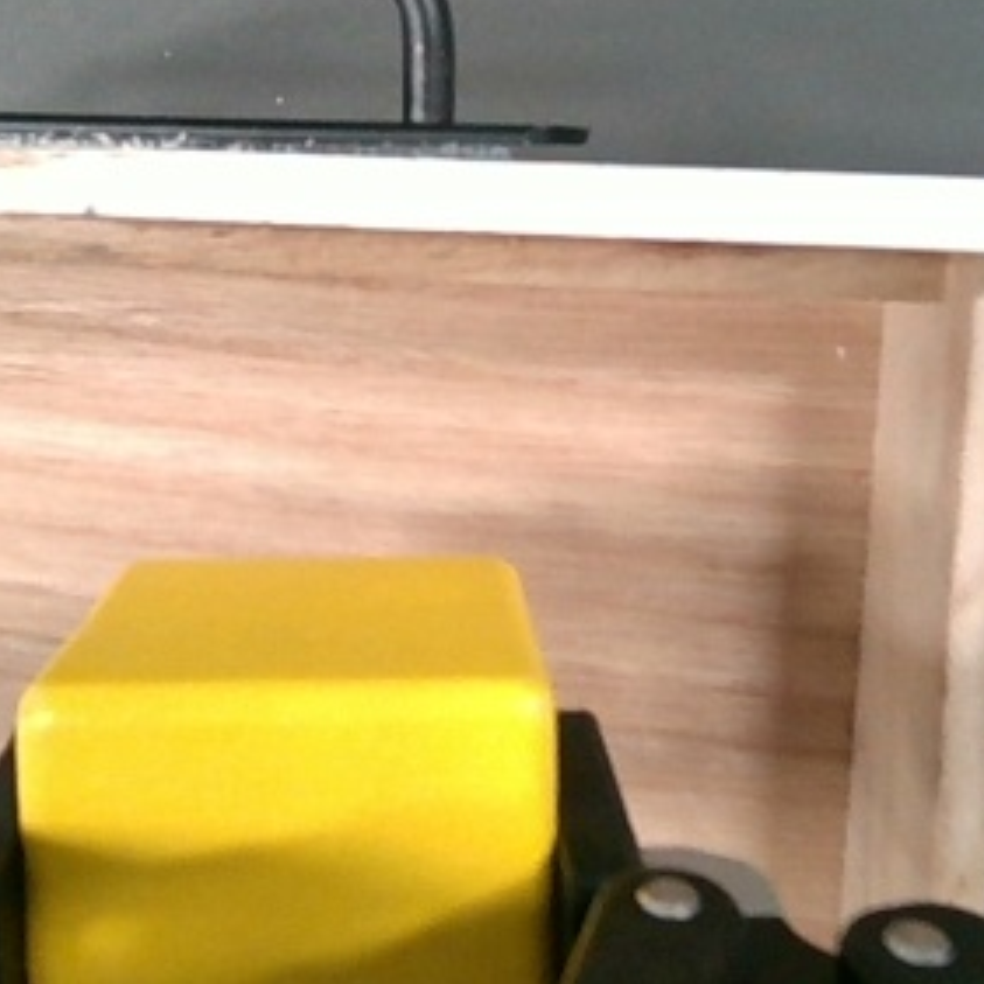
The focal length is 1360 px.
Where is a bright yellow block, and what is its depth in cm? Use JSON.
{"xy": [285, 761], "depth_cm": 12.4}
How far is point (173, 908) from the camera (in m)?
0.12
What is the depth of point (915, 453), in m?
0.20
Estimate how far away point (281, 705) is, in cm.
12.4
